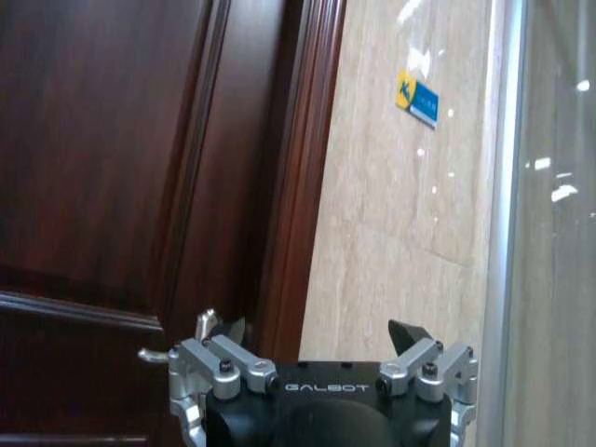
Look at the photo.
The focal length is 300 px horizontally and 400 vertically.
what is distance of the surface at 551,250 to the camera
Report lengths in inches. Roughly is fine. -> About 27 inches.
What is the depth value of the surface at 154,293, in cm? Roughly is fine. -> Looks like 49 centimeters.
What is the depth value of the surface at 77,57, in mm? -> I'd say 465 millimeters.
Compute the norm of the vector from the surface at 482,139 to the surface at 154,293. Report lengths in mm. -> Approximately 756 millimeters.
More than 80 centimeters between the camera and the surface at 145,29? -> No
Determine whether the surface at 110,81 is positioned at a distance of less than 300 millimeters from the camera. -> No
